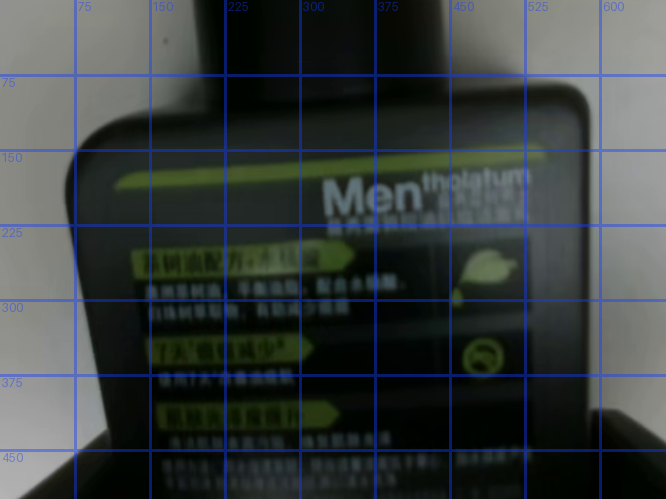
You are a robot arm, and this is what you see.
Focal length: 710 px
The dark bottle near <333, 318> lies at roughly 8 cm from the camera.
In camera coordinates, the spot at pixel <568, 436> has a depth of 8 cm.
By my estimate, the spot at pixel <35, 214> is 12 cm from the camera.
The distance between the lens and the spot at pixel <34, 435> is 13 cm.
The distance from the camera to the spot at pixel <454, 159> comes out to 8 cm.
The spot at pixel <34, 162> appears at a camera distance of 12 cm.
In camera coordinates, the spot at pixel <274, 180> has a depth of 8 cm.
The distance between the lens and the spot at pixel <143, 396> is 8 cm.
